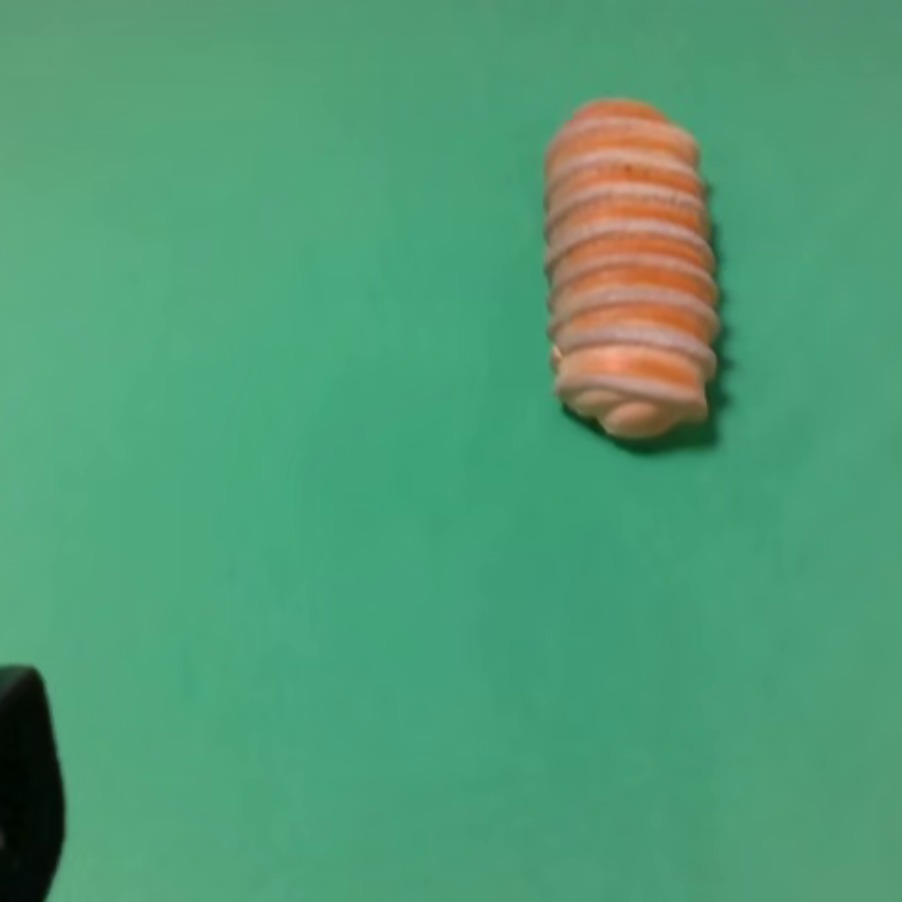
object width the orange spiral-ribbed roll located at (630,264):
2.4 inches
